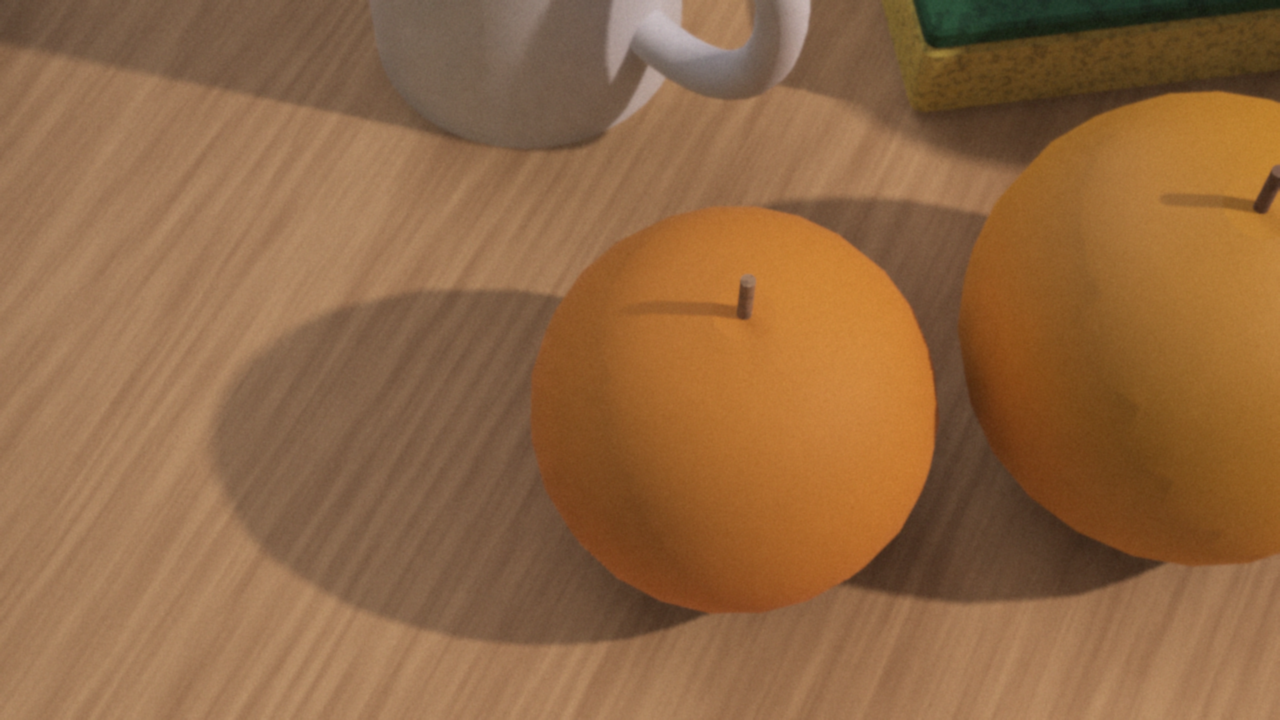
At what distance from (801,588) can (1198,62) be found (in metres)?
0.162

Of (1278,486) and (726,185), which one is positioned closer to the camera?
(1278,486)

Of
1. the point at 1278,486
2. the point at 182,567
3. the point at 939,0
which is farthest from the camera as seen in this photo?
the point at 939,0

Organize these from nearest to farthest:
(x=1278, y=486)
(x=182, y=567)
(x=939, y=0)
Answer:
1. (x=1278, y=486)
2. (x=182, y=567)
3. (x=939, y=0)

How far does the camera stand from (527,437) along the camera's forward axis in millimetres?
377

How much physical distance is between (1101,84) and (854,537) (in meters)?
0.143

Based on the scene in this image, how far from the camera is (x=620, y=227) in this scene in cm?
40.1

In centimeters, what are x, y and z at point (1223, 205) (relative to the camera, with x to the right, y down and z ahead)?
(9.4, -2.5, 31.2)

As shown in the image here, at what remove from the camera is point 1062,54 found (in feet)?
1.323

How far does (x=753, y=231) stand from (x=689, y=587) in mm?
61

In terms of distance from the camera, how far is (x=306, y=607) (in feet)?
1.178

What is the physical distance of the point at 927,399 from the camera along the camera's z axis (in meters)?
0.328

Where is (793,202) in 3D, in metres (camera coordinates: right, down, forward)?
(0.032, -0.033, 0.404)

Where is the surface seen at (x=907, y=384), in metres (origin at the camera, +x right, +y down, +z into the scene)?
(0.044, 0.004, 0.322)

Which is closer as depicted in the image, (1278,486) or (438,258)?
(1278,486)

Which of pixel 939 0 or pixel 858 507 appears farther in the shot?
pixel 939 0

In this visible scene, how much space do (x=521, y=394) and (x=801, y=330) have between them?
84mm

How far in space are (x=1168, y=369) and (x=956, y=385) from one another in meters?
0.079

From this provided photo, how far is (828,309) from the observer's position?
1.040ft

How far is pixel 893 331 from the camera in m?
0.323

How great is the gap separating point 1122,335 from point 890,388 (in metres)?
0.038

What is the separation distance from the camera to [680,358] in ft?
1.023

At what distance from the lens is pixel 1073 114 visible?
1.366ft
